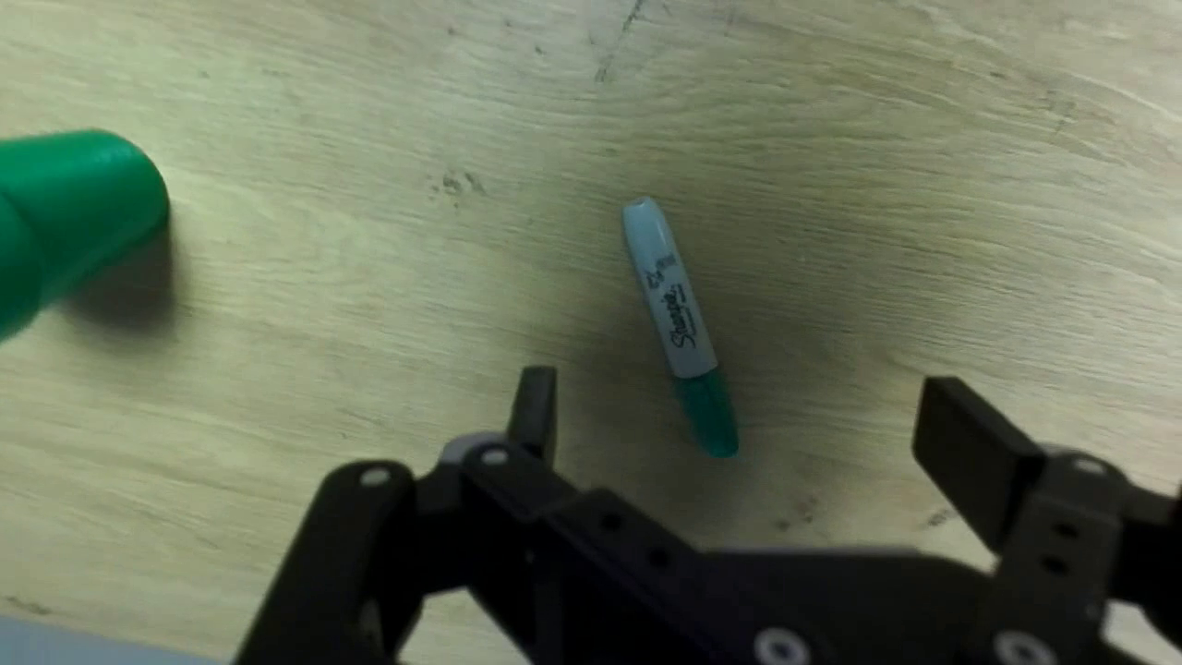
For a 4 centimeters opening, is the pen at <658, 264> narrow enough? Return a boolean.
True
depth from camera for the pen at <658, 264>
~11.5 inches.
